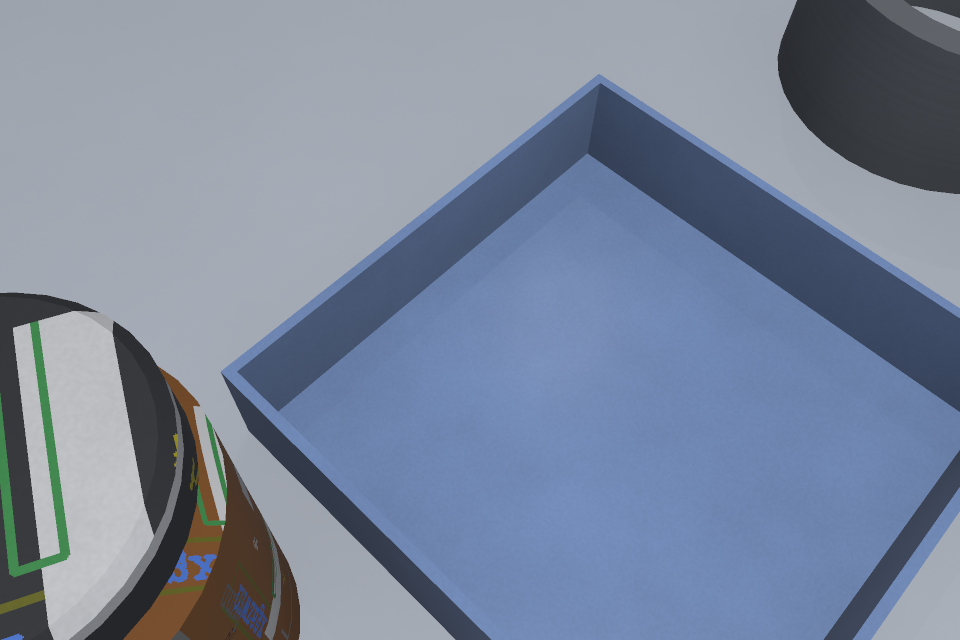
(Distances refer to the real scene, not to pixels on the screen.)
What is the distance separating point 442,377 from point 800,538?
3.70 inches

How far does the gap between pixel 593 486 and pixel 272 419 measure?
0.077 meters

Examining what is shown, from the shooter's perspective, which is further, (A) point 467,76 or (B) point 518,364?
(A) point 467,76

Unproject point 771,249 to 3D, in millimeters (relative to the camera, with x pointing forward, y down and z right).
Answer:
(238, -19, 78)

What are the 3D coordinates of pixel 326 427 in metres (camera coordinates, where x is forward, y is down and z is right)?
(0.220, 0.027, -0.038)

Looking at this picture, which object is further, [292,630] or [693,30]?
[693,30]

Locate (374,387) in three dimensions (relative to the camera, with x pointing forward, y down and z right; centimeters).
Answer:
(22.6, 1.7, -2.7)

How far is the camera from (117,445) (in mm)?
114

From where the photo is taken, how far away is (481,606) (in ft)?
0.650

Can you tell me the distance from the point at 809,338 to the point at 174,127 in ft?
0.644

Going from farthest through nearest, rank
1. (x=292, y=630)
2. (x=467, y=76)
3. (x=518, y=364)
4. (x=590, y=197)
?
(x=467, y=76) > (x=590, y=197) > (x=518, y=364) > (x=292, y=630)

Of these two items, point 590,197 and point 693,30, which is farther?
point 693,30

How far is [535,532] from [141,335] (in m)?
0.116

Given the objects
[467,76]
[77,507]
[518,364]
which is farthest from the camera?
[467,76]

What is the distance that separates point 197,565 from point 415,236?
0.366ft

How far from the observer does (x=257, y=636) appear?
15.7 cm

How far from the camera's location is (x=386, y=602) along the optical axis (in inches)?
7.92

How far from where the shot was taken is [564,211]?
0.257 meters

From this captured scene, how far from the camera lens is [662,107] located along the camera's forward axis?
0.284 m

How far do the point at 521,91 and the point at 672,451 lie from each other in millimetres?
130

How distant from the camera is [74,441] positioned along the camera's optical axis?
0.114m

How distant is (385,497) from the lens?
0.692 ft

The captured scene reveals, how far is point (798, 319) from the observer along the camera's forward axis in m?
0.239
